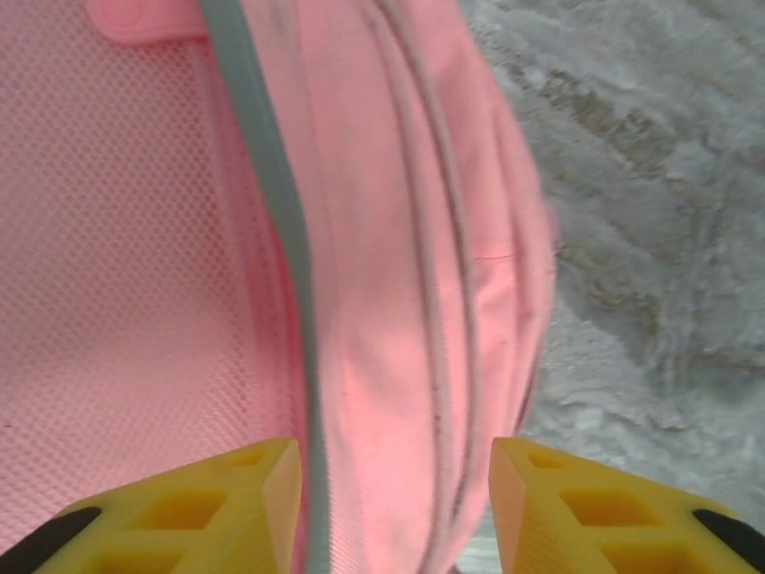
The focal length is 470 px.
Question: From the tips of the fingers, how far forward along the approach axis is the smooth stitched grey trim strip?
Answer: approximately 4.7 cm

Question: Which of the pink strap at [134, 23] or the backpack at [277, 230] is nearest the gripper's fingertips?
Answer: the backpack

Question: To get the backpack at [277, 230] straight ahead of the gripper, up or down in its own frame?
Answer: up

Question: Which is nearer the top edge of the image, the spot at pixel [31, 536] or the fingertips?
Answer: the fingertips

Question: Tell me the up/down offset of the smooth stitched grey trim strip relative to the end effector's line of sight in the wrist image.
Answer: up by 5.4 cm

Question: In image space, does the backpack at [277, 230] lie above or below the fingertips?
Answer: above

